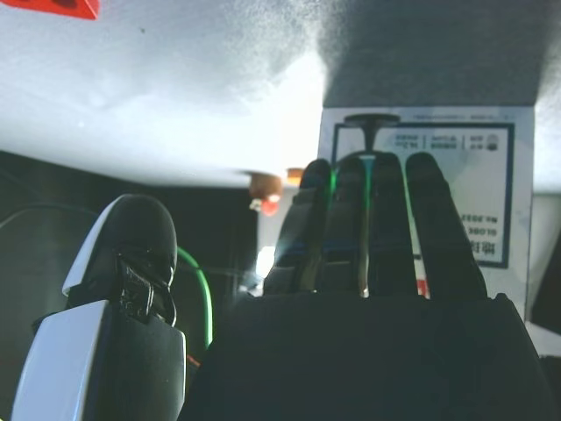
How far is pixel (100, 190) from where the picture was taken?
28.4 inches
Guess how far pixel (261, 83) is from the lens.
7.7 inches
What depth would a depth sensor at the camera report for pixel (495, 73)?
6.0 inches
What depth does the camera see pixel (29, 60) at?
8.1 inches
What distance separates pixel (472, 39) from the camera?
5.2 inches
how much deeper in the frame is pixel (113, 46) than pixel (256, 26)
1.3 inches
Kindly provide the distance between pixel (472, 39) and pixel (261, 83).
4.9 inches
